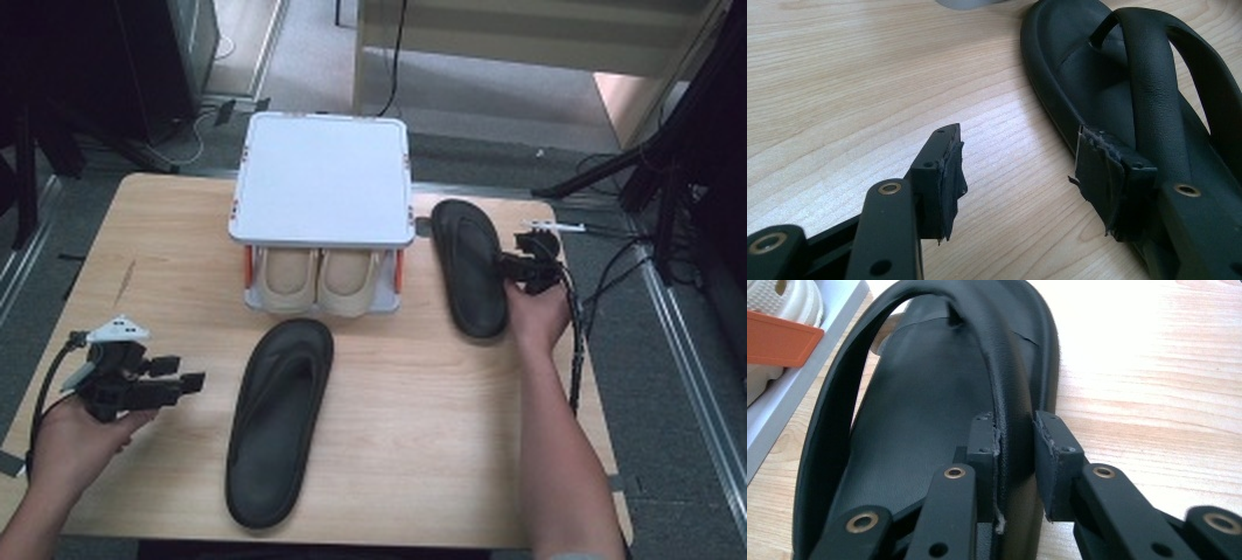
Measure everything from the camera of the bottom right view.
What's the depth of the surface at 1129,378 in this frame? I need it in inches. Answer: 6.2 inches
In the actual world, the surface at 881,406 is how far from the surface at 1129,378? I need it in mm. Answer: 162 millimeters
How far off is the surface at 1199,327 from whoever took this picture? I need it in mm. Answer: 168 millimeters
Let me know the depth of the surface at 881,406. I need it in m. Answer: 0.173 meters
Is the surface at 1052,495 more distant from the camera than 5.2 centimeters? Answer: yes
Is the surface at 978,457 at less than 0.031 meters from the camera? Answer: no
